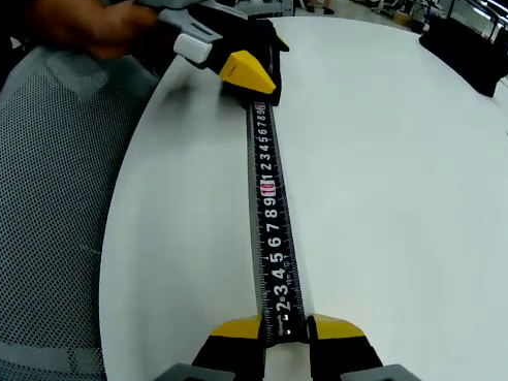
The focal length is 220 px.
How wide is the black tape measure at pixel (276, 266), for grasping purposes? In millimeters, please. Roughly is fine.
24
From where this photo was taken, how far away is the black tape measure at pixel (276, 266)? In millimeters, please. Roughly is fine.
126
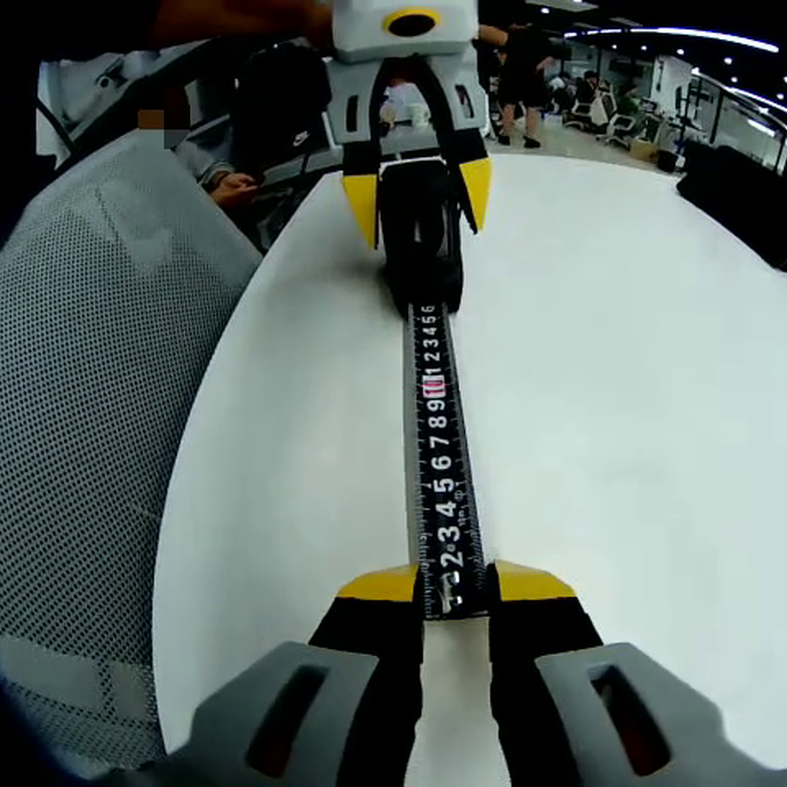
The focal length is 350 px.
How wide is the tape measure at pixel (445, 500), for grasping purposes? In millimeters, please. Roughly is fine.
23
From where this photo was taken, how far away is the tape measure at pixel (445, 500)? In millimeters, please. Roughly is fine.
133
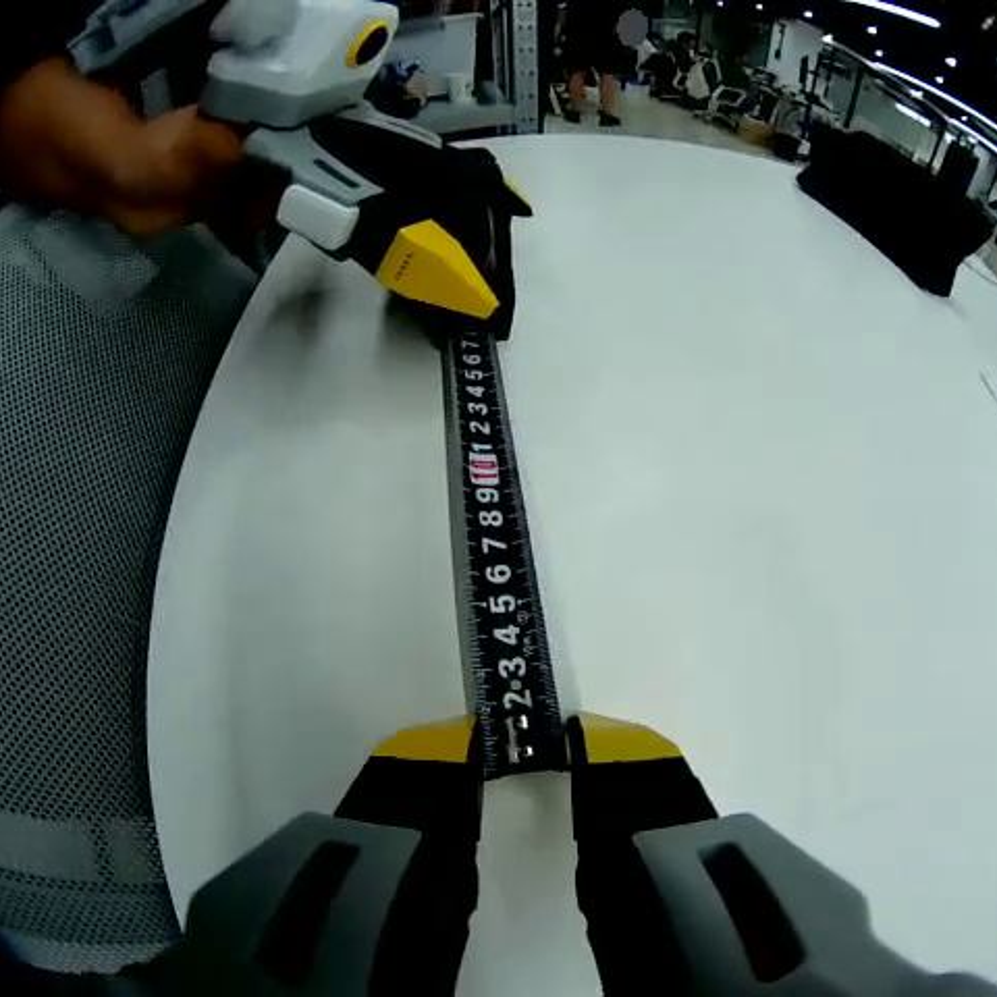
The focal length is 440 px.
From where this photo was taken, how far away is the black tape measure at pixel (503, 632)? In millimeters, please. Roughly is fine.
127
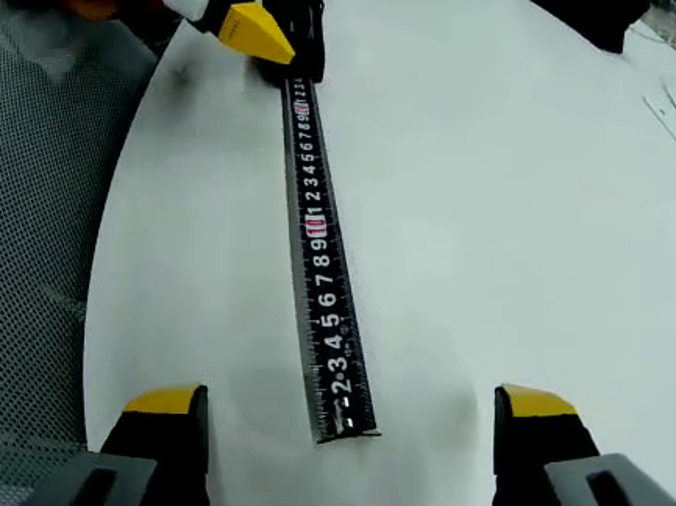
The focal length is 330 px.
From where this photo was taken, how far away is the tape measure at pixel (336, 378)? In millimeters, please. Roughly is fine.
128
